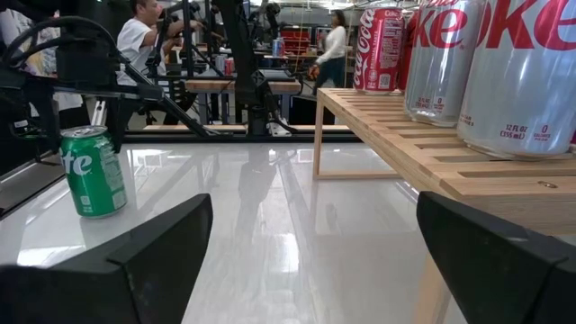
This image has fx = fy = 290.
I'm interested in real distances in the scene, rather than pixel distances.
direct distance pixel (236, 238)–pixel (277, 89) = 188 centimeters
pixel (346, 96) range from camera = 43 centimeters
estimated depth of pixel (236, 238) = 39 centimeters
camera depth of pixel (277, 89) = 216 centimeters
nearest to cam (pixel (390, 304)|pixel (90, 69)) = pixel (390, 304)
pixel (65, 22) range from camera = 33 centimeters
